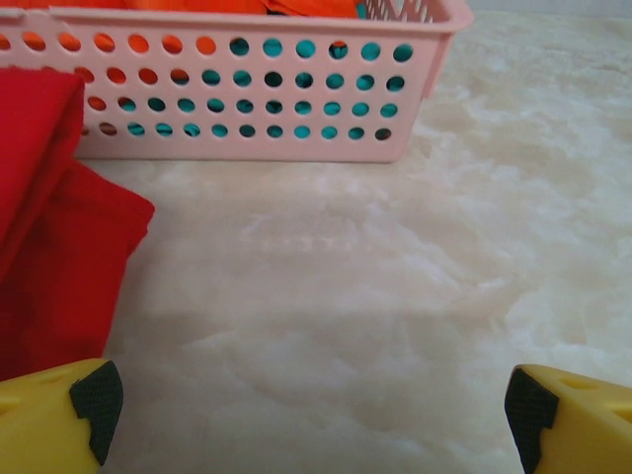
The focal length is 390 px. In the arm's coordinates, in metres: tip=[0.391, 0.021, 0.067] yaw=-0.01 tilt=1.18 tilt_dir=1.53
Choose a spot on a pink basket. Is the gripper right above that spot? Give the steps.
Pink basket: at (172, 93)
Spot straight below the gripper: (300, 441)
Gap right in the image ≈ -0.067 m
Gap up in the image ≈ 0.139 m
Image right, in the arm's axes = (cos(yaw), sin(yaw)) = (cos(-0.01), sin(-0.01)) = (1.000, -0.010)
Image up, in the arm's axes = (-sin(yaw), cos(yaw)) = (0.010, 1.000)
Move = gap right × image right + gap up × image up = -0.067 × (1.000, -0.010) + 0.139 × (0.010, 1.000) = (-0.066, 0.140) m
Goal = tip + move = (0.391, 0.021) + (-0.066, 0.140) = (0.325, 0.161) m
Length of the move = √((-0.066)² + 0.140²) = 0.155 m
Lined up (within 0.02 m)? 0.155 ≥ 0.02, so no
